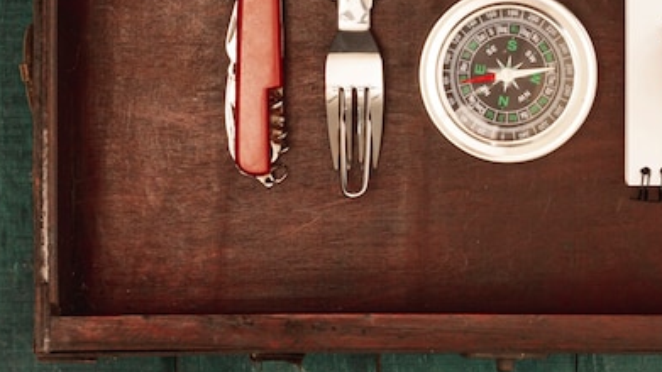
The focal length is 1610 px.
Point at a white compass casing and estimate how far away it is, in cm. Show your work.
Location: (535, 58)
Opposite edges: (420, 75), (596, 76)
Size in the image = sqrt((596 - 420)**2 + (76 - 75)**2) = 176 px
Actual size ~ 7.5 cm
Distance = focal length * actual size / size in the image = 1610 * 7.5 / 176 = 68.6 cm
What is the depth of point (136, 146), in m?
0.678
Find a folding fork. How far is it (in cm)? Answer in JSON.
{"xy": [354, 87], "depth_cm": 67.6}
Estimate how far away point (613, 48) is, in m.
0.682
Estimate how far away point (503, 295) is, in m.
0.676
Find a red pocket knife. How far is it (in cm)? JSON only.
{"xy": [256, 78], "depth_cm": 67.2}
